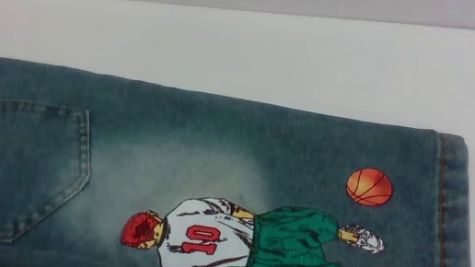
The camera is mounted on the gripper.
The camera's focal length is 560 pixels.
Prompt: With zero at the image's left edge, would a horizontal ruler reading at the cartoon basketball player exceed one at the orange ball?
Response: No.

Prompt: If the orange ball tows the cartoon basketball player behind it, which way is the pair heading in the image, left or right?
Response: Right.

